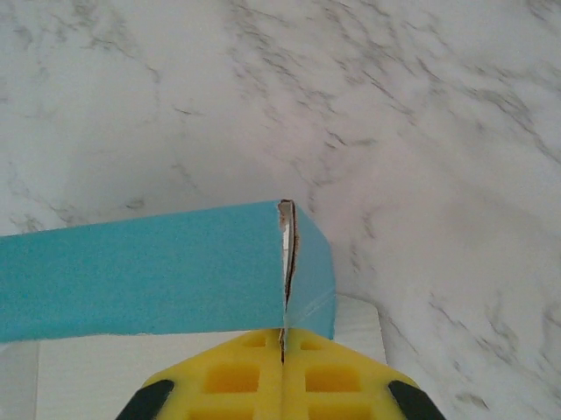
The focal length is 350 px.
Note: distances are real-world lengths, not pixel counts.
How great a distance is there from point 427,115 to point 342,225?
83 millimetres

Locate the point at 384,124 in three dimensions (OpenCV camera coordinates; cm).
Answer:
(6.3, -5.4, 20.9)

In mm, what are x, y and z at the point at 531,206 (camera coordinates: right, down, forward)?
(135, -3, 184)

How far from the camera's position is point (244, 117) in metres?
0.229

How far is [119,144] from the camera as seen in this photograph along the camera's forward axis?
0.243 meters

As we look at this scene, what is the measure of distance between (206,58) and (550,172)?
0.742 feet

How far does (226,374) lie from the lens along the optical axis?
0.071m

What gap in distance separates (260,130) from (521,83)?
0.515ft

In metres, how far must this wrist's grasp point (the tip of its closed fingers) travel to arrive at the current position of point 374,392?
0.037

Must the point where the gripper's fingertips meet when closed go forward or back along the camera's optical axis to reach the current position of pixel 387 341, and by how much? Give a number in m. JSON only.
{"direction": "forward", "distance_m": 0.091}

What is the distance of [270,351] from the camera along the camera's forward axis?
7.6cm

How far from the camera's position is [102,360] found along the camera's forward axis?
0.215m

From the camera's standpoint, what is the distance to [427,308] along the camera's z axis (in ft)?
0.603

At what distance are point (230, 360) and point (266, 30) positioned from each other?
231 mm

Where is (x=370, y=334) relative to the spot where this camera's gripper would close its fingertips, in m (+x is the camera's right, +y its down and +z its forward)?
(0.048, 0.030, 0.093)

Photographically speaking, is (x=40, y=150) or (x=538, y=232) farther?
(x=40, y=150)

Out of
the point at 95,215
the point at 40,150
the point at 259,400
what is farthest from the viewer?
the point at 40,150

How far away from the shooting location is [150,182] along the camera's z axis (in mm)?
232

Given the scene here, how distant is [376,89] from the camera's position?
21.5 cm

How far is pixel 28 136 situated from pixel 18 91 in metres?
0.043

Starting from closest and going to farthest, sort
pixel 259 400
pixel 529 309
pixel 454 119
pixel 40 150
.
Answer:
1. pixel 259 400
2. pixel 529 309
3. pixel 454 119
4. pixel 40 150

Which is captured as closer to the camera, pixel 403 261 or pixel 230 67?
pixel 403 261

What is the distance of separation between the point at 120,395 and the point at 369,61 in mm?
261

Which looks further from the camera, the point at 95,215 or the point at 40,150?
the point at 40,150

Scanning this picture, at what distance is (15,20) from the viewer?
289mm

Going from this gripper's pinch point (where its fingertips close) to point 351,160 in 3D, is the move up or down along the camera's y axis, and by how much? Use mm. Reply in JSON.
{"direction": "up", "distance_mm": 68}

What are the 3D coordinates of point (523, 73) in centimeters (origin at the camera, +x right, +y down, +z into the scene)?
(14.2, -8.2, 20.0)
